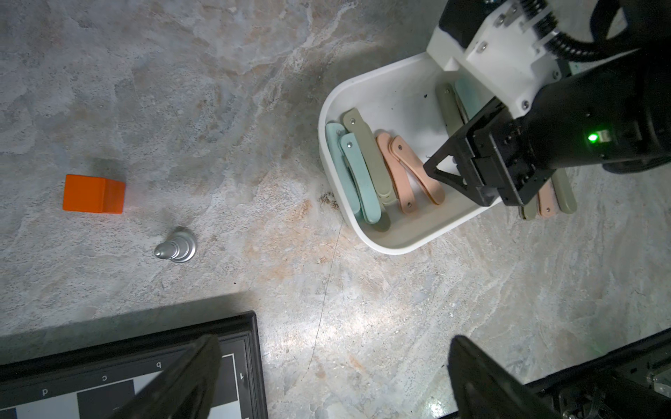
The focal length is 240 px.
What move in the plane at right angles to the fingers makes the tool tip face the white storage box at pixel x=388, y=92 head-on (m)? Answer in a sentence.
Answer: To line the gripper up with the white storage box, it should move 0.066 m to the right and 0.082 m up.
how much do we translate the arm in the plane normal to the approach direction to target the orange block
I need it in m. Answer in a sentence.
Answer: Relative to where the gripper currently aims, the orange block lies 0.203 m to the left and 0.012 m up.
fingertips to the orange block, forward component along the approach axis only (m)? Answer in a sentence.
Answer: The remaining forward travel before the fingers are even with the orange block is 0.123 m.
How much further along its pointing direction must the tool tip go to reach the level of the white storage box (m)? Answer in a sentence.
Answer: The gripper's remaining advance to be level with the white storage box is 0.239 m.
